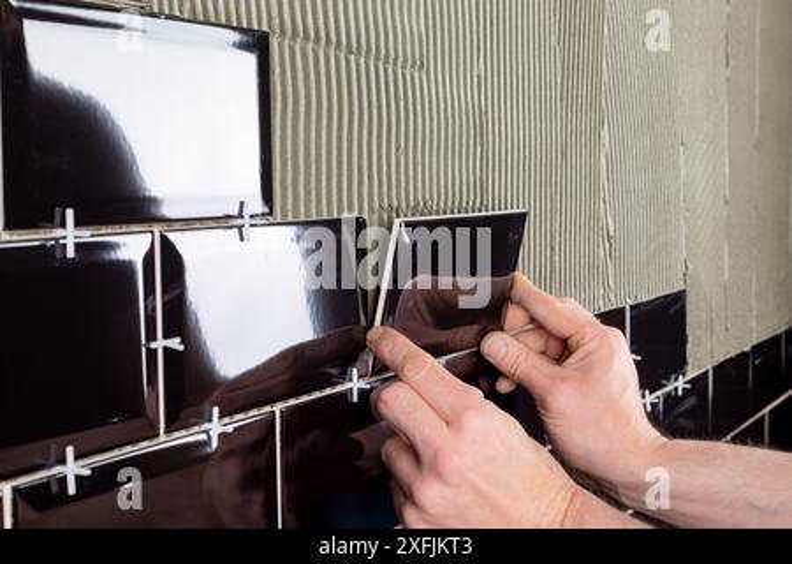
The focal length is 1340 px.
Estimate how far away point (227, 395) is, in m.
0.673
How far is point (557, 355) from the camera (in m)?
0.831
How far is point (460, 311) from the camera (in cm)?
80.5
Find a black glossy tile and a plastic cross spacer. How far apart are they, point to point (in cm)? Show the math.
Black glossy tile: at (168, 489), depth ~ 64.8 cm
Plastic cross spacer: at (73, 471), depth ~ 60.4 cm
Offset across the image ~ 3.8 cm
Depth offset = 64.8 - 60.4 = 4.4 cm
Straight-line distance = sqrt(offset across the image**2 + depth offset**2) = sqrt(3.8**2 + 4.4**2) = 5.8 cm
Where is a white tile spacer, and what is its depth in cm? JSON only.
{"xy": [71, 233], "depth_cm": 59.4}
